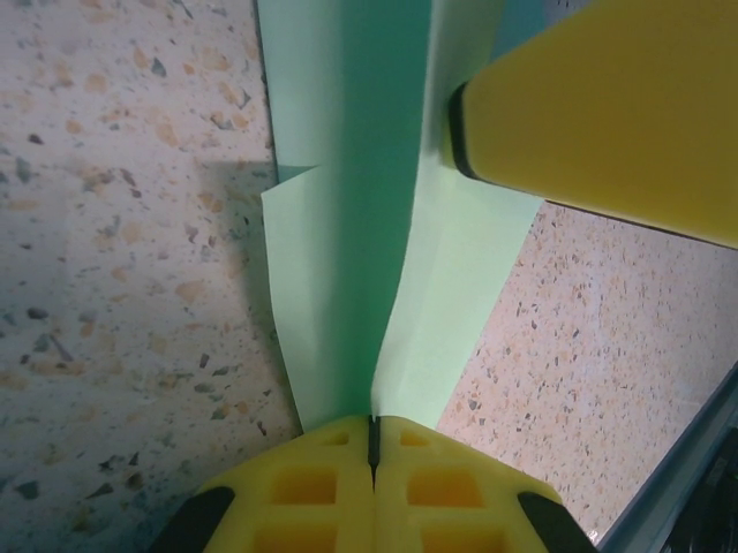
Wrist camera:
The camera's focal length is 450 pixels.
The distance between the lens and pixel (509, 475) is 66 millimetres.
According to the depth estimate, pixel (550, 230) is 154 millimetres from the camera.
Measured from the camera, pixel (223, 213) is 75 millimetres away.
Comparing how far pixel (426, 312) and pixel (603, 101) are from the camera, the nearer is pixel (603, 101).
